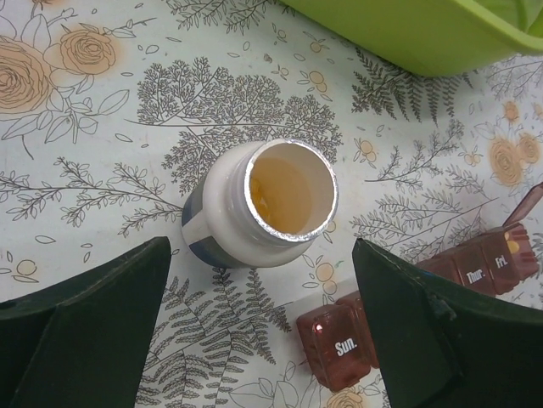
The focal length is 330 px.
Prompt: Work out which of the spot at pixel <118, 106> and the spot at pixel <250, 60> is closer to the camera. Answer in a sentence.
Response: Measured from the camera, the closer of the spot at pixel <118, 106> and the spot at pixel <250, 60> is the spot at pixel <118, 106>.

Prompt: Please tell me the depth of the spot at pixel <96, 314> as seen from the camera. No need to be exact. Answer in a sentence.
Response: The estimated depth of the spot at pixel <96, 314> from the camera is 85 mm.

Prompt: whats closer to the camera the spot at pixel <395, 371> or the spot at pixel <168, 175>
Answer in a sentence.
Response: Of the spot at pixel <395, 371> and the spot at pixel <168, 175>, nearest the camera position is the spot at pixel <395, 371>.

Prompt: Give me the direct distance from the spot at pixel <96, 314> to the spot at pixel <250, 60>. No need to be exact. Answer in a sentence.
Response: In the real scene, the spot at pixel <96, 314> and the spot at pixel <250, 60> are separated by 180 mm, point to point.

Prompt: How far are the spot at pixel <395, 371> and the spot at pixel <168, 175> from each other? No need to be exact. Answer in a sentence.
Response: The direct distance between the spot at pixel <395, 371> and the spot at pixel <168, 175> works out to 139 mm.

Prompt: How far is the spot at pixel <319, 388> to the spot at pixel <112, 40>? No need to be exact. Answer in a sentence.
Response: Between the spot at pixel <319, 388> and the spot at pixel <112, 40>, the distance is 228 mm.

Prompt: Give the depth of the spot at pixel <112, 40> relative to the camera. No need to be exact. Answer in a sentence.
Response: The range from the camera to the spot at pixel <112, 40> is 183 mm.

